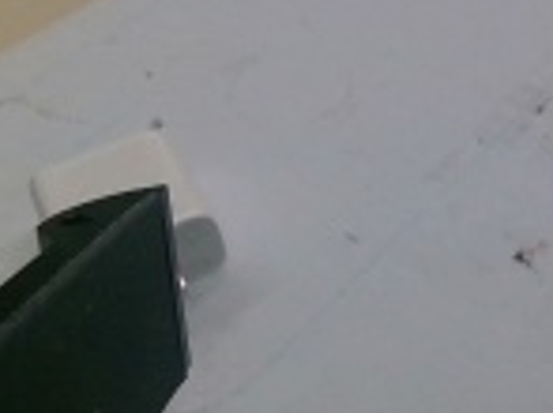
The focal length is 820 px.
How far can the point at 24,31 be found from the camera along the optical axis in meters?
0.412

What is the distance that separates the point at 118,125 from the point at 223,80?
0.045m

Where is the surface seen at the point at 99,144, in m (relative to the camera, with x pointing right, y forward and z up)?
(-0.064, 0.333, 0.024)

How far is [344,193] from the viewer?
293 mm

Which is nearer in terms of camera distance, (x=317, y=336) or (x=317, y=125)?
(x=317, y=336)

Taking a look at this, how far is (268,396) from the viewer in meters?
0.243

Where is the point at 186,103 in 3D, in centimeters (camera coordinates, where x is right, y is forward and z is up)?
(-3.4, 34.2, 4.1)

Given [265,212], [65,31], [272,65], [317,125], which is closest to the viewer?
[265,212]

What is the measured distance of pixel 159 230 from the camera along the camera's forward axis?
3.89 inches

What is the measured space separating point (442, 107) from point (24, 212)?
0.156 meters

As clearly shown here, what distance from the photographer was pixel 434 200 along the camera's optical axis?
0.928 feet

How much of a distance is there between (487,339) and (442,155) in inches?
3.25

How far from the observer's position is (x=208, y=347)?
258 millimetres

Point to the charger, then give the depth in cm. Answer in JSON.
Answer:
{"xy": [114, 167], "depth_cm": 28.9}

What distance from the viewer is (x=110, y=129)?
0.338 metres

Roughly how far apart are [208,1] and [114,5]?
0.043 metres

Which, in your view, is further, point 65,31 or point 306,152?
point 65,31

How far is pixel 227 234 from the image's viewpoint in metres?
0.289
